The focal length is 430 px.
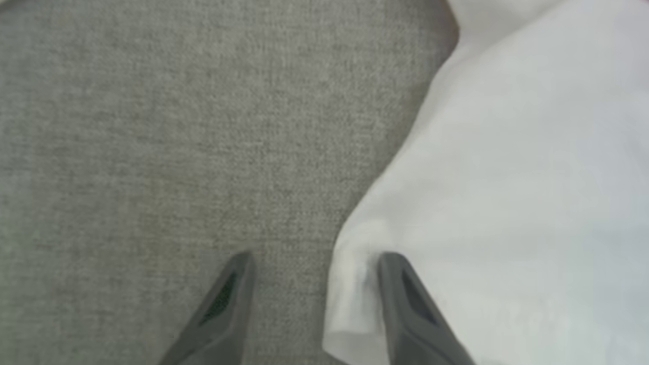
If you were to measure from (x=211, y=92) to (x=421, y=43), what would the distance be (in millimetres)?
52

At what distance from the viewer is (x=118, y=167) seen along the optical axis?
0.288ft

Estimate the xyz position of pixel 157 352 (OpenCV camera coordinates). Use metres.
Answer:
(-0.034, 0.035, 0.083)

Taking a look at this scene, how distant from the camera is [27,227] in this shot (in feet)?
0.27

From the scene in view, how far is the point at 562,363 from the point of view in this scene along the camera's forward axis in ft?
0.33

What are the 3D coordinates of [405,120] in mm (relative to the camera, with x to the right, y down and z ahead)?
(19, -14, 103)

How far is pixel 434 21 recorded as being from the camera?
0.11m

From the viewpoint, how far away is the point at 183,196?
0.293 feet

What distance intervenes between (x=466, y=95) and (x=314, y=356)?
6.5cm

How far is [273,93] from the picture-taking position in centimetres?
9.8

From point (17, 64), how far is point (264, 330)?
77 mm

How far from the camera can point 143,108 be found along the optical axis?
0.09 m

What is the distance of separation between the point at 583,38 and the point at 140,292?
107 mm

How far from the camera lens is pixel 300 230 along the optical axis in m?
0.09

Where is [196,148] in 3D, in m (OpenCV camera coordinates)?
(-0.028, -0.007, 0.092)

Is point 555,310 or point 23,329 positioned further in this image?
point 555,310

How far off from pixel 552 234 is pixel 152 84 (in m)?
0.10

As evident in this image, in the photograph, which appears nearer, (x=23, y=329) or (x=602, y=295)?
(x=23, y=329)

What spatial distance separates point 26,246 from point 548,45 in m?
0.11

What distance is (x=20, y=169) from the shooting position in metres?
0.08
